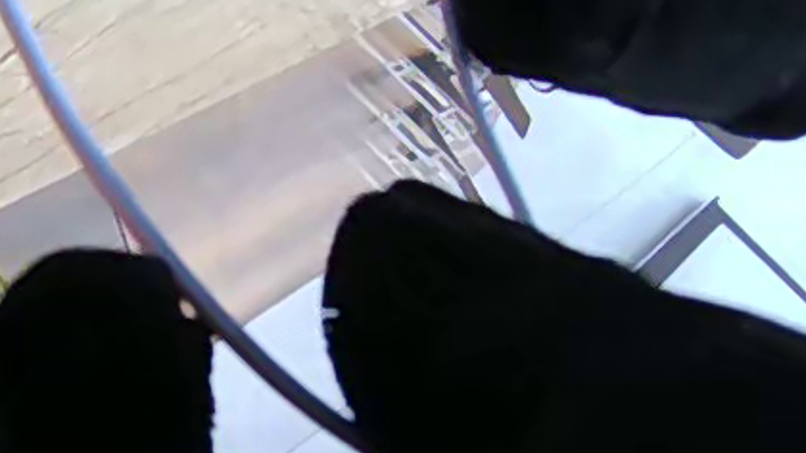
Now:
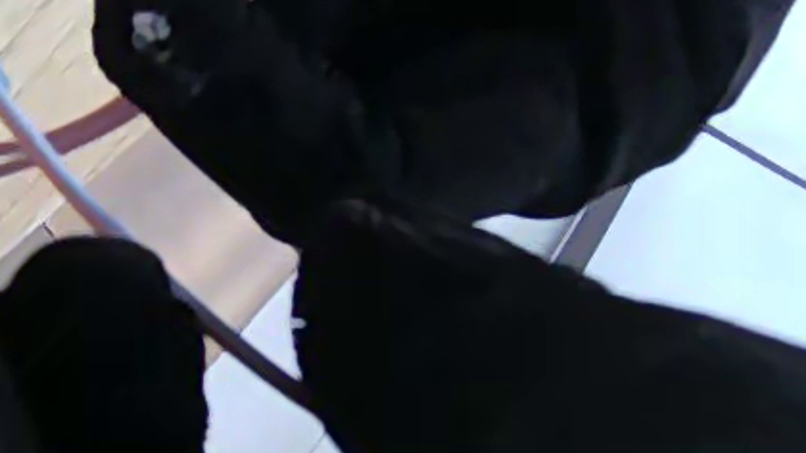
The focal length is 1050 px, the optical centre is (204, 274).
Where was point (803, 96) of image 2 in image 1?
out of view
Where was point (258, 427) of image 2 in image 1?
[252, 410]
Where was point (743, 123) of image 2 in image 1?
[788, 251]
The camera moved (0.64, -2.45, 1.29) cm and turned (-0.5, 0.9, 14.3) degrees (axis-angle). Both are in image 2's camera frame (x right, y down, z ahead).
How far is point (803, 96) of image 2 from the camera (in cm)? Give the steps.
In image 1: out of view, so can't triangulate
Estimated depth ~ 113.6 cm
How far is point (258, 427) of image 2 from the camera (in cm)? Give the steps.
In image 1: (252, 410)
Lens distortion: small
Corrected for the turn = (252, 410) rotated by (0.5, -0.9, -14.3) degrees = (267, 387)
Parallax in y = 387 - 427 = -40 px
Pixels from centre = 387 - 274 = 113 px
Depth = (focal length * move down - pixels from centre * move ahead) / parallax = (1050 * (-2.45) - 113 * 1.29) / (-40) = (-2572.5 - 145.77) / (-40) = -2718.27 / (-40) = 68.0 cm
